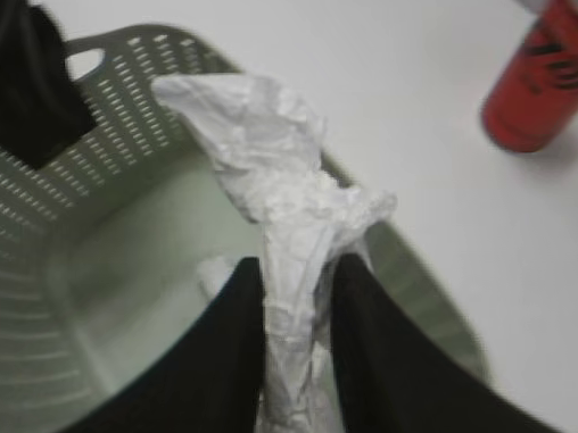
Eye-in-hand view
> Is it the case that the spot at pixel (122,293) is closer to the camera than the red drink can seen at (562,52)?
No
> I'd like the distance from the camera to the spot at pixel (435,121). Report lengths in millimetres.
405 millimetres
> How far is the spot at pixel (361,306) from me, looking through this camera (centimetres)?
9.5 centimetres
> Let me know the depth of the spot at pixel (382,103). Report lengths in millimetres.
410 millimetres
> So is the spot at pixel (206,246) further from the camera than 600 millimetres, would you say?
No
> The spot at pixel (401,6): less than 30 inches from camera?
Yes
